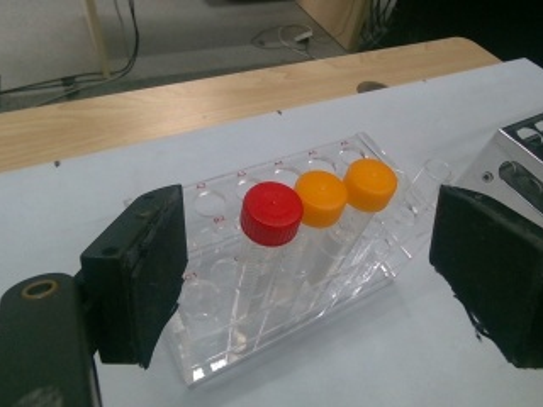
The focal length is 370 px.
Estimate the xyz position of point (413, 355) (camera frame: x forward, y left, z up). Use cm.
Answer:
(22.8, -8.8, -9.5)

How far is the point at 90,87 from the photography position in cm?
145.4

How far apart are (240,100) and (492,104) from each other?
293 millimetres

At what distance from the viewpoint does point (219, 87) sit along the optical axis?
1.353 ft

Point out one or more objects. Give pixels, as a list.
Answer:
- clear acrylic rack [251,338]

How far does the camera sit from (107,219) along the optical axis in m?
0.260

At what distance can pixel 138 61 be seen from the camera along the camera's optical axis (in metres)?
1.612

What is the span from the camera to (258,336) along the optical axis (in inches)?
8.65

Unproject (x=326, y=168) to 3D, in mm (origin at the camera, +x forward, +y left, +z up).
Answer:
(222, -33, 21)

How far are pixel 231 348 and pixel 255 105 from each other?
0.266 metres

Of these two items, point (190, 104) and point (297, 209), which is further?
point (190, 104)

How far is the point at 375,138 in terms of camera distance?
35.8 centimetres

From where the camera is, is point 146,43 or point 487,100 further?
point 146,43

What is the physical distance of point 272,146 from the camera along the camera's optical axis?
0.331 m

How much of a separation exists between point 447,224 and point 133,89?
1.585 m

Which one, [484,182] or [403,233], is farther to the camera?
[484,182]

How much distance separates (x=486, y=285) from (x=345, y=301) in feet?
0.566

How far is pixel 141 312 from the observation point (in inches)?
2.80
